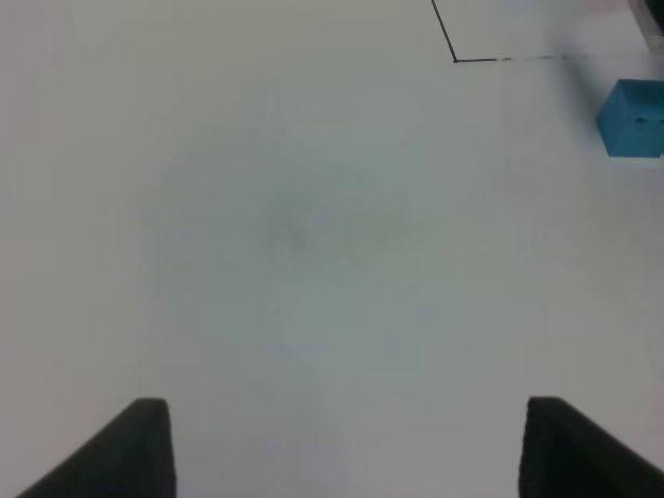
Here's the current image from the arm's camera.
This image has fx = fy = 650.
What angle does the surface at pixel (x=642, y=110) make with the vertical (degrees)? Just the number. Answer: 87
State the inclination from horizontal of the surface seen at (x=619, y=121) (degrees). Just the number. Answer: 89
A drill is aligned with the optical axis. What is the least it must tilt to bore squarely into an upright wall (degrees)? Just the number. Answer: 56
